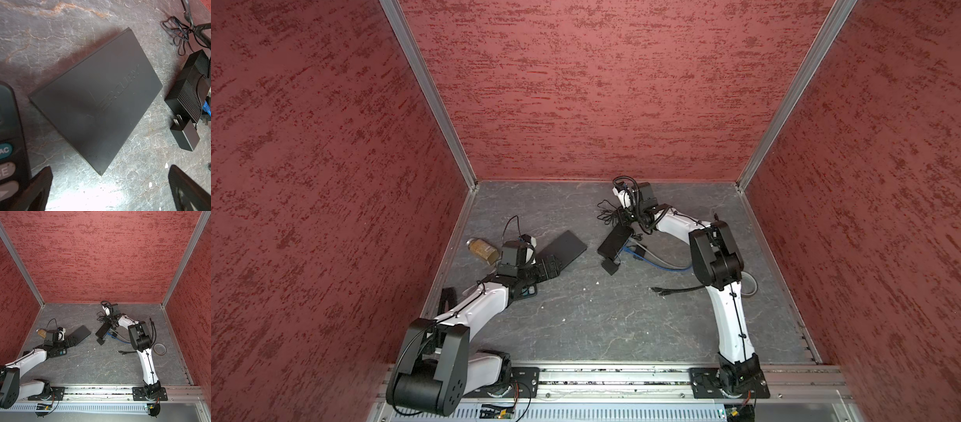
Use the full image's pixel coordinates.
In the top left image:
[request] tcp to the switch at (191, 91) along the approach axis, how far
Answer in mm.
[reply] 159
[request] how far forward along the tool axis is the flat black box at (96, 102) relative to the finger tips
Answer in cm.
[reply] 5.8
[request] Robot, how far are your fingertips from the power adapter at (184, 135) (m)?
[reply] 0.179
